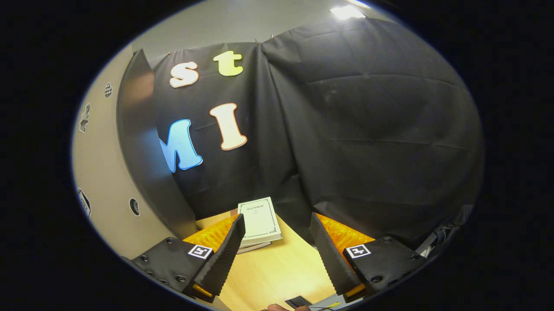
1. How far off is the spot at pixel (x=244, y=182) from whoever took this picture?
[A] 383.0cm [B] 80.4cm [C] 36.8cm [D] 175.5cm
B
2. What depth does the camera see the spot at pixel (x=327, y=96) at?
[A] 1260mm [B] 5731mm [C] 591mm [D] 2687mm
C
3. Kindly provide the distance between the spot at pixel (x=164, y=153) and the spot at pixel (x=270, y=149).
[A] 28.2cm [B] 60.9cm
B
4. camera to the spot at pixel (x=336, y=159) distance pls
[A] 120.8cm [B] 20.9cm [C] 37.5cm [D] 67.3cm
D
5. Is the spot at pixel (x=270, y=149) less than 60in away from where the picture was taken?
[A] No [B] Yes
B
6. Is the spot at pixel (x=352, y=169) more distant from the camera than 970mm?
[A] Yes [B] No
B
